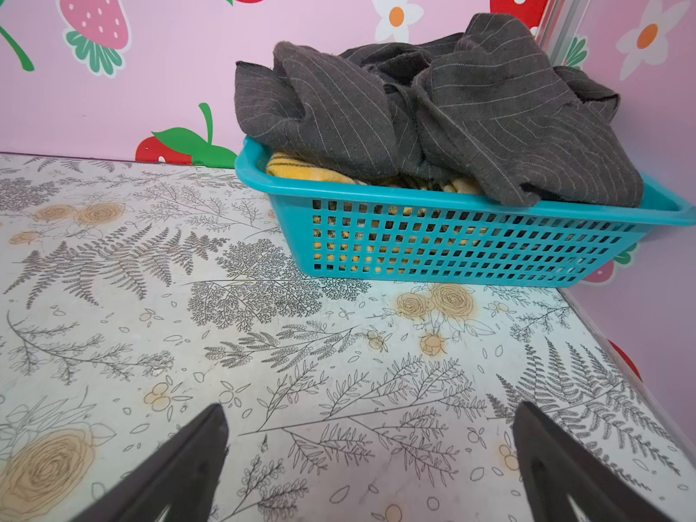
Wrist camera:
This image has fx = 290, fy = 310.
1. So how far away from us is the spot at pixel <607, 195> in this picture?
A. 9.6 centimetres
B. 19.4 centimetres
B
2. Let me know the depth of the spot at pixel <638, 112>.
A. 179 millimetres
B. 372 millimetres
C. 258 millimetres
C
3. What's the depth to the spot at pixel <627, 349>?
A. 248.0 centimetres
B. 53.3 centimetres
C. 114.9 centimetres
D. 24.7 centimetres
D
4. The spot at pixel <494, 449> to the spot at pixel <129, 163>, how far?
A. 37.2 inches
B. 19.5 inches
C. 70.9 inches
B
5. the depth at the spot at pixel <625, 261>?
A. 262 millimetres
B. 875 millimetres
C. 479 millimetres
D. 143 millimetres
A
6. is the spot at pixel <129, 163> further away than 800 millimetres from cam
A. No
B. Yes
A
